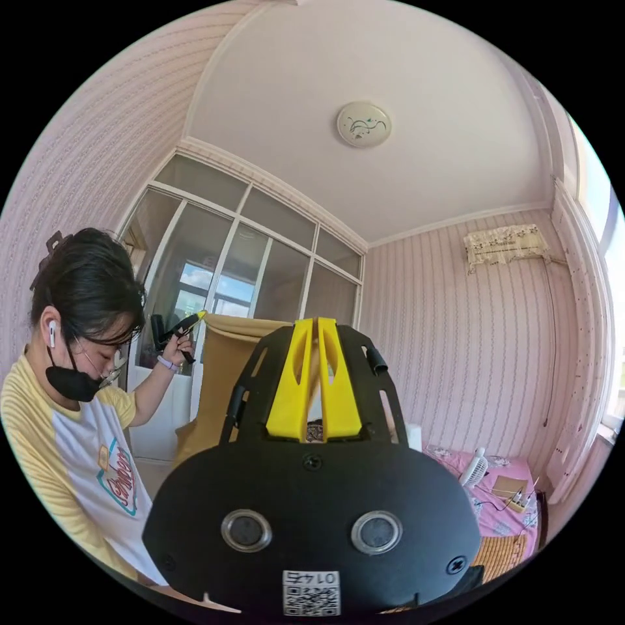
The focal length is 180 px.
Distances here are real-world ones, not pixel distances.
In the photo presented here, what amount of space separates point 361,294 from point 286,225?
144.6cm

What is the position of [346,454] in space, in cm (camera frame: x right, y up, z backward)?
(1.0, -4.1, -4.5)

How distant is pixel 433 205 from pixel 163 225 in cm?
281.7

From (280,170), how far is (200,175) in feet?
2.779

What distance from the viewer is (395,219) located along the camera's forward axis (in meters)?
1.983

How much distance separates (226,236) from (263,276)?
562 millimetres

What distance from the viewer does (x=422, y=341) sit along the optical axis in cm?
182.5

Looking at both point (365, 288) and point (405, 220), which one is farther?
point (365, 288)

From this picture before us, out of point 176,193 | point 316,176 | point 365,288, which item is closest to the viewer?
point 176,193

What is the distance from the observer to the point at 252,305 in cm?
177.1

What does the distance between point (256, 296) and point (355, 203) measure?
1.577m

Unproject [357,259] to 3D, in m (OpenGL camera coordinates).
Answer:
(0.680, 0.896, -2.642)

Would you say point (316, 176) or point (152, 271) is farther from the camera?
point (316, 176)

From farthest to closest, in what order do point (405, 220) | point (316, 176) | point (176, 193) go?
point (405, 220), point (316, 176), point (176, 193)

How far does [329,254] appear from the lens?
90.98 inches

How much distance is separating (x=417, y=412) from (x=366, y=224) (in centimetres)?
241.4

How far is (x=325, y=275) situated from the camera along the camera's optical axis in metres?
2.301

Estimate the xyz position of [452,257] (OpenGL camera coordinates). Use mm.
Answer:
(1594, 696, -1661)

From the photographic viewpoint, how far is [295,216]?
1.966 meters

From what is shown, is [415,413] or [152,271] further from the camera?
[415,413]

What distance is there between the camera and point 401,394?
6.087 feet

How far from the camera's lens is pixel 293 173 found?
1.586 meters

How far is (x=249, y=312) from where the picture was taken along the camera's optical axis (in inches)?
69.02
